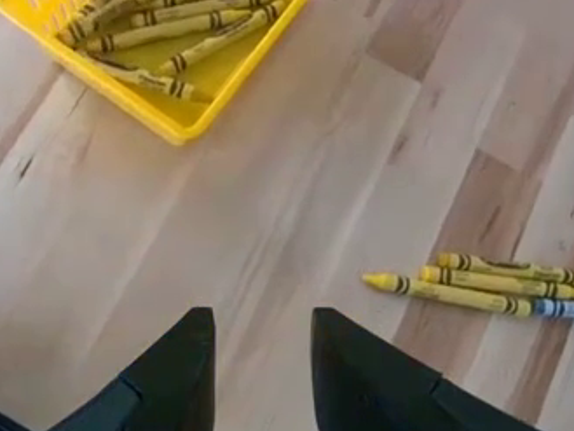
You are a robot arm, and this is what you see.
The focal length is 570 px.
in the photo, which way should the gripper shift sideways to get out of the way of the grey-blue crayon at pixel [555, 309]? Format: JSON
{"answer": "left"}
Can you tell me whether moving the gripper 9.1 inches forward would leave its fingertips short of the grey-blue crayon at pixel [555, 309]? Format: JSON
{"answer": false}
